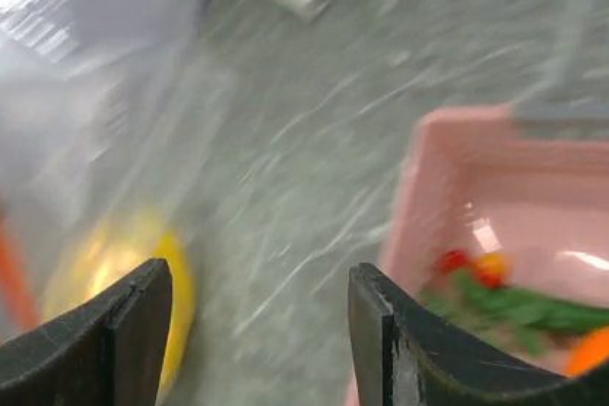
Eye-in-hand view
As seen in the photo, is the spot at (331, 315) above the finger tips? no
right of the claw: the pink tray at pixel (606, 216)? yes
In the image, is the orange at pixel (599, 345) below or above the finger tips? below
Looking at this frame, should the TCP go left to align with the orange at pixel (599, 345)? no
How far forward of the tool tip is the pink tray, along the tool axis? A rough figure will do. 17 cm
